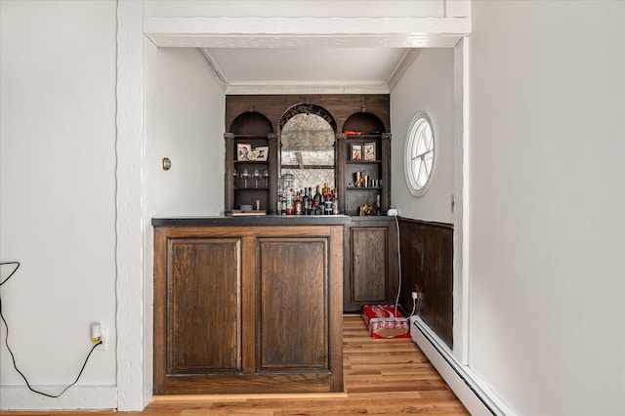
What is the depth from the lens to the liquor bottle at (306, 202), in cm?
432.4
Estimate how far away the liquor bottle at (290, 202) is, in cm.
439.1
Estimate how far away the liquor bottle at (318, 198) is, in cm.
429.3
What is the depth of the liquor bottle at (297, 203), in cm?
430.5
